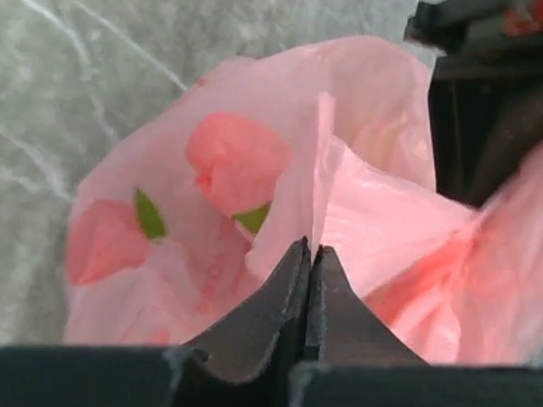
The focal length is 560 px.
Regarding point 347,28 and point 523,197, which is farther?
point 347,28

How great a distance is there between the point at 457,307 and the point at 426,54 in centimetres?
34.4

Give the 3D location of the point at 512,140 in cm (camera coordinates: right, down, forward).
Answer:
(8.0, -2.1, 17.5)

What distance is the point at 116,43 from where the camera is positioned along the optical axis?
0.376 m

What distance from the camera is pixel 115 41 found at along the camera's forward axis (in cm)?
37.6

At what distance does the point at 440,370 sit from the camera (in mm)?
33

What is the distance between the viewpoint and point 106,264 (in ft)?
1.030

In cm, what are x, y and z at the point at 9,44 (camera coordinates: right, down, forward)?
(-15.7, -9.6, 35.0)

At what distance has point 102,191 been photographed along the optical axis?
1.108 feet

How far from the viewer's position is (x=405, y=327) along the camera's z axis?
19.4cm

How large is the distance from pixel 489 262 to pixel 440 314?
0.027 metres

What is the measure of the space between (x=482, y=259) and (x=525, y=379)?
6.74 inches

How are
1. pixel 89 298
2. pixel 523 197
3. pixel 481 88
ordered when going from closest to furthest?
pixel 523 197 → pixel 481 88 → pixel 89 298

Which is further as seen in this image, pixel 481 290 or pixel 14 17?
pixel 14 17

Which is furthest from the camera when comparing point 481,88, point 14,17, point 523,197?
point 14,17

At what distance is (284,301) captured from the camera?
102 millimetres

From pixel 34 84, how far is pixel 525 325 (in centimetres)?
30.8

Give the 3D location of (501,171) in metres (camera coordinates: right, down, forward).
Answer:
(0.082, -0.011, 0.189)

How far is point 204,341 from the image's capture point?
85 mm

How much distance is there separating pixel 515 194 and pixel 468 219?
2.1 cm

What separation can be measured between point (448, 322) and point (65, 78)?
0.279 metres

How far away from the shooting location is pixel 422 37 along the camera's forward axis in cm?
21.2
